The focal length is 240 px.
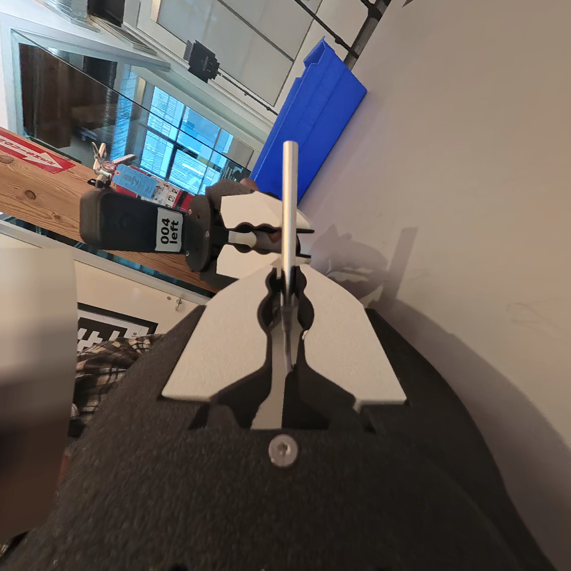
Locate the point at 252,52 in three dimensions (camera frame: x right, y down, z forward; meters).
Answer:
(-0.527, -3.775, 3.876)

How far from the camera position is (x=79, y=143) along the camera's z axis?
3213 mm

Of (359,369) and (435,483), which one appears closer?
(435,483)

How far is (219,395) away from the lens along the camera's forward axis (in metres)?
0.063

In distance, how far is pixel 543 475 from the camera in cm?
8.9

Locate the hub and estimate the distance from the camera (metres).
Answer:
(290, 204), 0.126 metres

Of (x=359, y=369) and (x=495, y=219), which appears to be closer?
(x=359, y=369)

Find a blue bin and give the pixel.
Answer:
(312,114)

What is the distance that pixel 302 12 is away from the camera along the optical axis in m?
3.620

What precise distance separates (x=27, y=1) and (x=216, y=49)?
2.674 metres

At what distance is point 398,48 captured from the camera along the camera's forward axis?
0.361 metres

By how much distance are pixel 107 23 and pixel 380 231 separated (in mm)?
4765

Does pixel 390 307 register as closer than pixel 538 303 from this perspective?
No

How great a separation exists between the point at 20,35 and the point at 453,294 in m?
2.760

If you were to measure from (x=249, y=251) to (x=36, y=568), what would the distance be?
0.161 metres

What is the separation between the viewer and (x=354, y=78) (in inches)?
15.30

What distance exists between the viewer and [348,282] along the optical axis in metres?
0.244

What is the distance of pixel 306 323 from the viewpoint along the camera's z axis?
10.4 cm

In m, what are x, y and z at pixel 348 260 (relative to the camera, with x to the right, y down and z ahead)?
(0.068, -0.028, 0.259)
